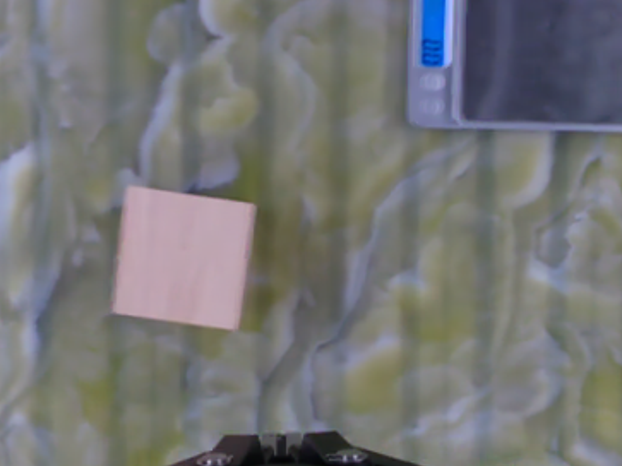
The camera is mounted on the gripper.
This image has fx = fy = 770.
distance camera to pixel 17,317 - 0.416 m
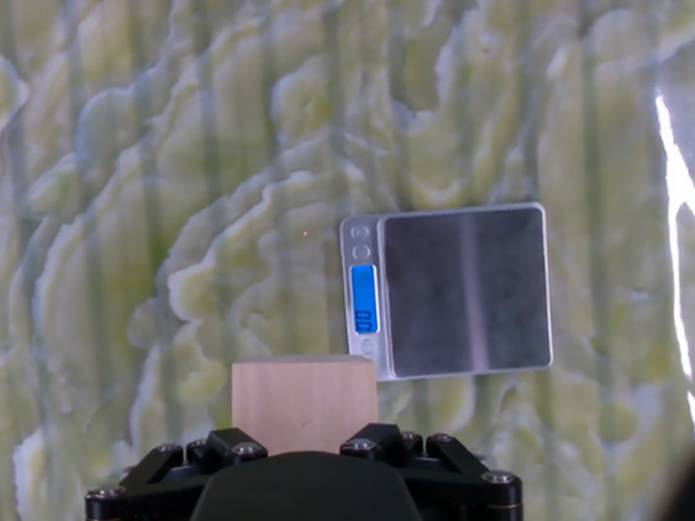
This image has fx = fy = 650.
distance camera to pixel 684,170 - 0.434 m
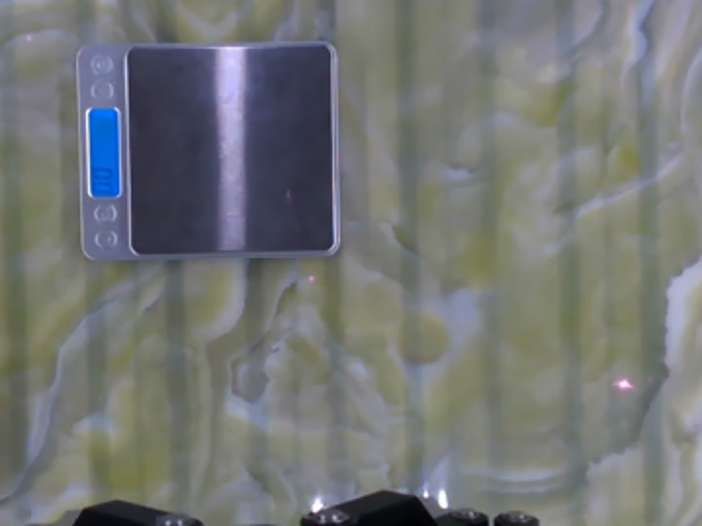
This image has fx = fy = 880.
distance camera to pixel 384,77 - 0.451 m
